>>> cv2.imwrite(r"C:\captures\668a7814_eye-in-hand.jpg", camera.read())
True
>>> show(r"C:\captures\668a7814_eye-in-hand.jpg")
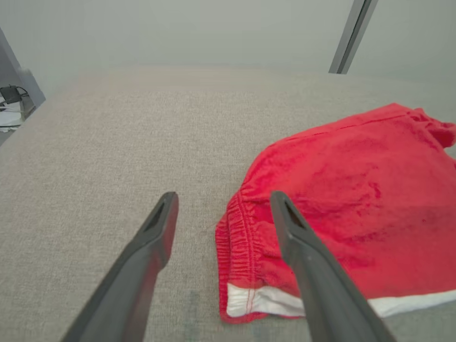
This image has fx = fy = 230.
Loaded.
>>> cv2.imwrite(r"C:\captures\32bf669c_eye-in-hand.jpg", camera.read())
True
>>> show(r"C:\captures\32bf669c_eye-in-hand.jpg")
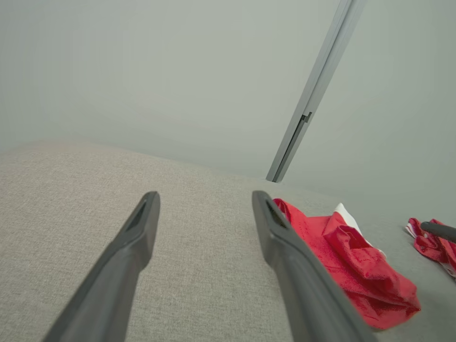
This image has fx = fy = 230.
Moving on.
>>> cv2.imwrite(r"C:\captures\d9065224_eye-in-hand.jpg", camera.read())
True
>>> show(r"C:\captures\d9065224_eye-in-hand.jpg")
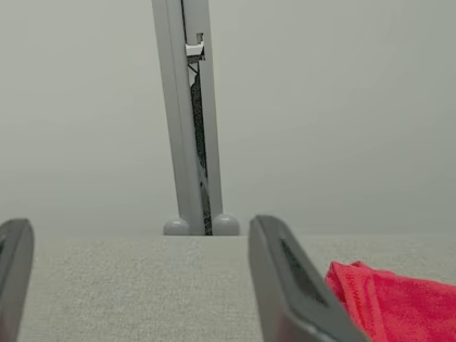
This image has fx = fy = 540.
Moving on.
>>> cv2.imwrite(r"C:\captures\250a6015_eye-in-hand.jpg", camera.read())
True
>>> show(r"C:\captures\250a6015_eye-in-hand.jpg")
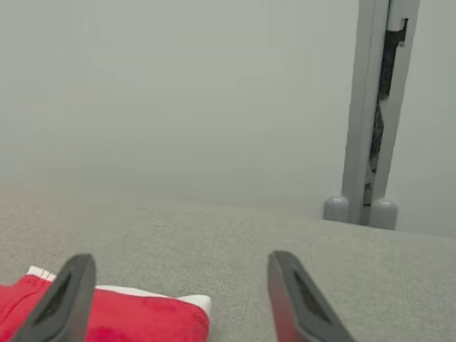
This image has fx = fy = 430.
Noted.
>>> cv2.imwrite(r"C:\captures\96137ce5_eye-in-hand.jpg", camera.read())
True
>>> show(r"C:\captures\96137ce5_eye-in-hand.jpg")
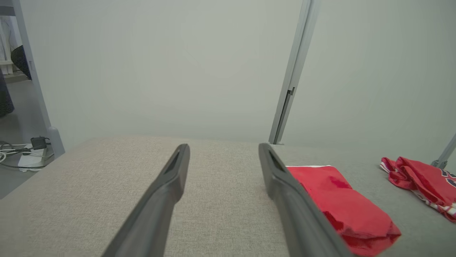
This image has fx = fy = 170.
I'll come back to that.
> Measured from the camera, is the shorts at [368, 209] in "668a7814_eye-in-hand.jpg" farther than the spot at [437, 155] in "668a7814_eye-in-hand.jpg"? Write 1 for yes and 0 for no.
0
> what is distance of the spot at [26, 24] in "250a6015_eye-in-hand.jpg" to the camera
~77.3 cm
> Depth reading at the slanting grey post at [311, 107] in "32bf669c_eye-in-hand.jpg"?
~77.6 cm
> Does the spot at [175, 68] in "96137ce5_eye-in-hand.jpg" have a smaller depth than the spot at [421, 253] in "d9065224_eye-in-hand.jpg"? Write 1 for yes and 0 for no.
0
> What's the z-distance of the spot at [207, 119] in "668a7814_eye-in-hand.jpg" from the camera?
~31.8 cm
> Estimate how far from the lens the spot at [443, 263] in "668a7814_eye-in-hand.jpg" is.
~18.0 cm
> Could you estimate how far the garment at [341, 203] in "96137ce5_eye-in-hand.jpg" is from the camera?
~24.5 cm
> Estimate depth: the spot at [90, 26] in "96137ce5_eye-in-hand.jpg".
~58.5 cm
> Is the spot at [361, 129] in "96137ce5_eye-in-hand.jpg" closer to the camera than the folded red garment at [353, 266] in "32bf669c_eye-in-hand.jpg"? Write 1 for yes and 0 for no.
0
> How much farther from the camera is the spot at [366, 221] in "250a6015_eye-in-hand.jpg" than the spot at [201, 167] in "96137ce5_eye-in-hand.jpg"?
37.9 cm
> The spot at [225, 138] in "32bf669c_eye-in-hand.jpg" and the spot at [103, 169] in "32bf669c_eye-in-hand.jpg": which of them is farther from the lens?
the spot at [225, 138] in "32bf669c_eye-in-hand.jpg"
